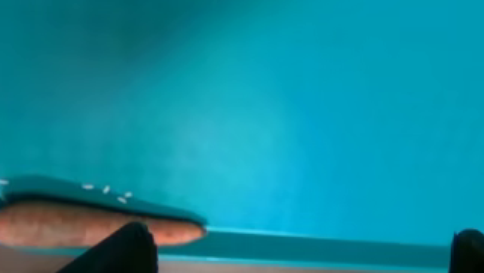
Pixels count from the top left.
### Should a person facing the camera turn right to look at the carrot?
yes

### If the right half of the photo were blacked out, could you still see the carrot?
yes

